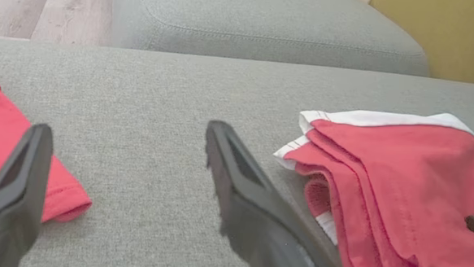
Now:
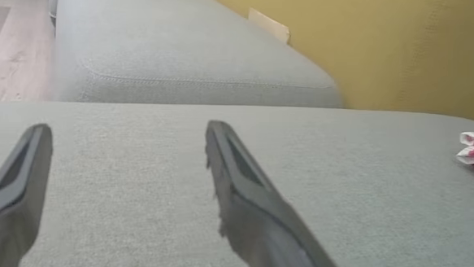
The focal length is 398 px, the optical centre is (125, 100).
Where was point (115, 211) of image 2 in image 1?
[204, 165]
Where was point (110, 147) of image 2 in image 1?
[193, 98]
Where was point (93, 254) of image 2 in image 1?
[185, 207]
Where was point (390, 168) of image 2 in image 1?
out of view
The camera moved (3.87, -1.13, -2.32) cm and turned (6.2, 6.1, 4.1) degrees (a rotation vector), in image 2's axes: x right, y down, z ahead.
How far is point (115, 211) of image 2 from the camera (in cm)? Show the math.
In image 1: (204, 165)
Lens distortion: small
With the camera's turn undone = (204, 165) rotated by (-6.2, -6.1, -4.1) degrees = (168, 204)
Shift in x = 168 − 115 = 53 px
Pixels from centre = 168 − 125 = 43 px
Depth = (focal length × move right − pixels from centre × move ahead) / shift = (398 × 3.87 − 43 × (-2.32)) / 53 = (1540.26 − (-99.76)) / 53 = 1640.02 / 53 = 30.9 cm
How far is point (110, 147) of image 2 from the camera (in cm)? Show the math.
In image 1: (193, 98)
Lens distortion: small
With the camera's turn undone = (193, 98) rotated by (-6.2, -6.1, -4.1) degrees = (151, 138)
Shift in x = 151 − 110 = 41 px
Pixels from centre = 151 − 125 = 26 px
Depth = (focal length × move right − pixels from centre × move ahead) / shift = (398 × 3.87 − 26 × (-2.32)) / 41 = (1540.26 − (-60.32)) / 41 = 1600.58 / 41 = 39.0 cm
